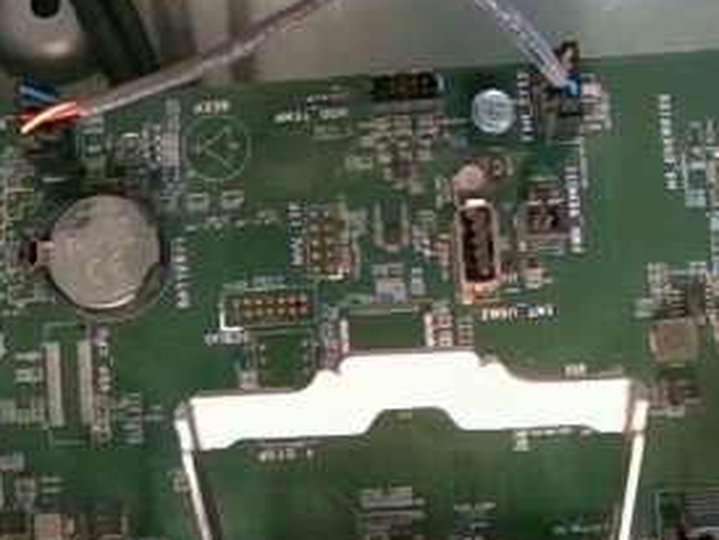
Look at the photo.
distance from camera to the coin battery @ 101,252, in inches? A rough figure will do. Tell me briefly.
Answer:
Roughly 7 inches.
distance from camera to point 578,211, in inches? A rough figure will do. Tell me briefly.
Answer:
Roughly 7 inches.
distance from camera to the thin steel cpu cover @ 413,391, in inches? A rough figure will do. Tell me briefly.
Answer:
Roughly 5 inches.
distance from camera to point 347,313, in inches? A rough figure will do. Tell me briefly.
Answer:
Roughly 7 inches.
distance from camera to point 368,142, in inches? A rough figure will do. Tell me briefly.
Answer:
Roughly 8 inches.
distance from camera to point 122,247, in inches? A rough figure will do. Tell me briefly.
Answer:
Roughly 7 inches.
what is distance of point 578,428 to the camera
Answer in inches. A rough figure will do. Tell me briefly.
Answer:
Depth: 7 inches.
